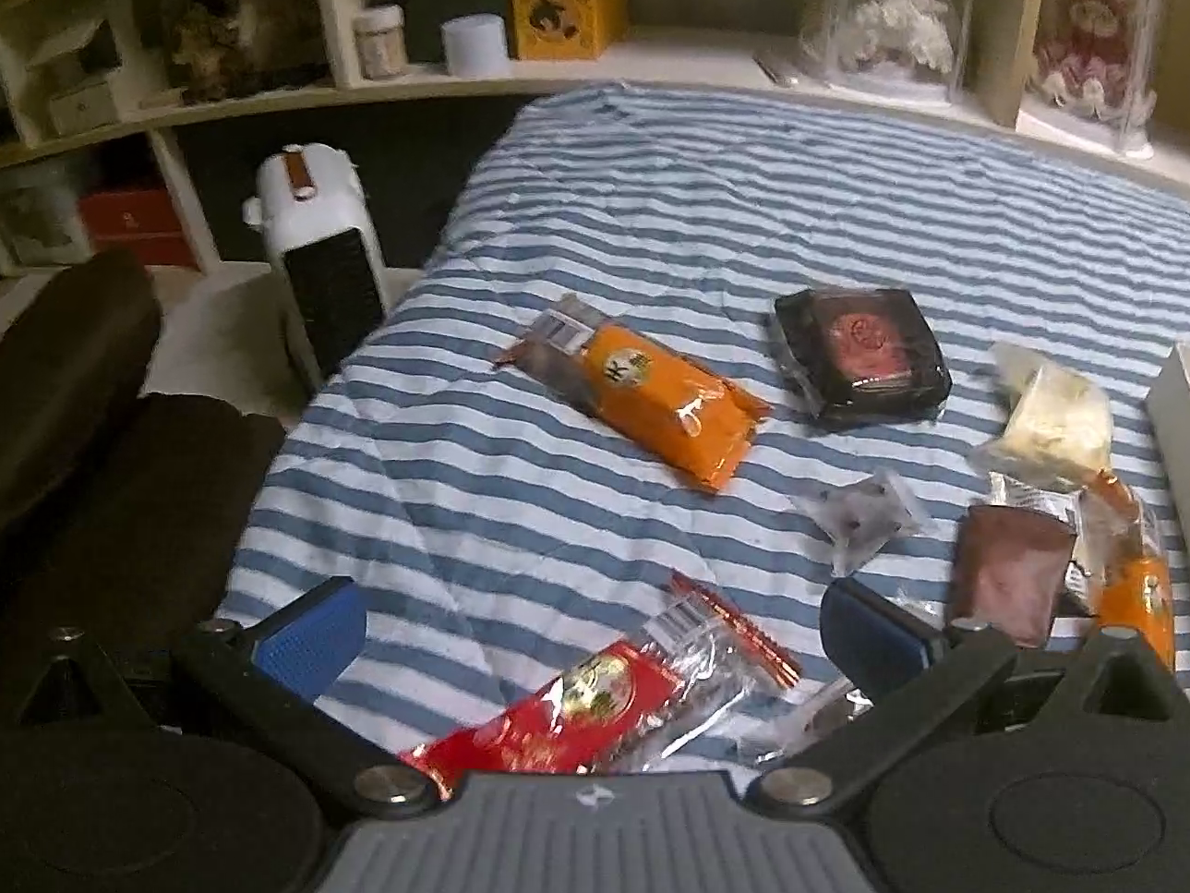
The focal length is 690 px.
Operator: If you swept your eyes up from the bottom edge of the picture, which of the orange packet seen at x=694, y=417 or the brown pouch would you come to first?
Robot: the brown pouch
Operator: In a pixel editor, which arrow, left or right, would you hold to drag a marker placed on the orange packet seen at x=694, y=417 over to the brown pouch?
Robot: right
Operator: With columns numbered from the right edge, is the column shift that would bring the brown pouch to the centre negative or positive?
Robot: positive
